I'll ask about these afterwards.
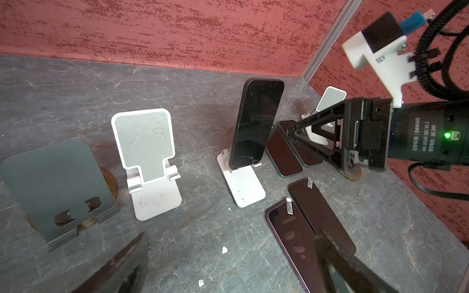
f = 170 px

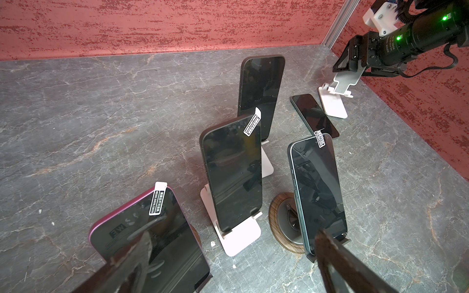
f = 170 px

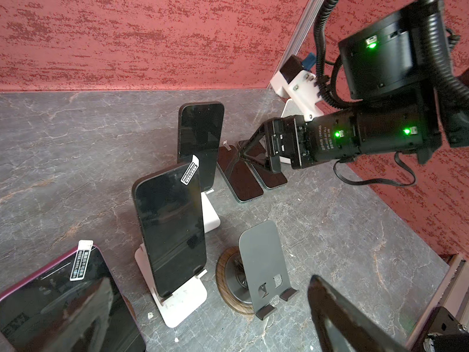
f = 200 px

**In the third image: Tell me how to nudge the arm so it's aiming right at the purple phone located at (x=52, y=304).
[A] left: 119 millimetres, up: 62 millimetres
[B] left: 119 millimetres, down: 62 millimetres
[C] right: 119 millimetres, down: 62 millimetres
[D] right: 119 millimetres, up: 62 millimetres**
B

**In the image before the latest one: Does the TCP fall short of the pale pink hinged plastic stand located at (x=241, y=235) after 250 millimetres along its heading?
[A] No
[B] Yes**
A

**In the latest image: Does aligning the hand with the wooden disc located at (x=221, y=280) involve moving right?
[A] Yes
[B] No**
A

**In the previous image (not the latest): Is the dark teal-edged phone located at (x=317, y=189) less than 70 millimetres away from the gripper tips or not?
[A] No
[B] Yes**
A

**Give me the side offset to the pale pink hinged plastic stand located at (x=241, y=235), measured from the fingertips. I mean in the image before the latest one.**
Right: 16 millimetres.

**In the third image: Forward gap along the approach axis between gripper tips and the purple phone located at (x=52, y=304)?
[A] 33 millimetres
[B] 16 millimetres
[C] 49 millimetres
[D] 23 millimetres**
A

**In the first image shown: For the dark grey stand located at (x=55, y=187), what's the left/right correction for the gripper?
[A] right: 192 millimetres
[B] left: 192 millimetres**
B

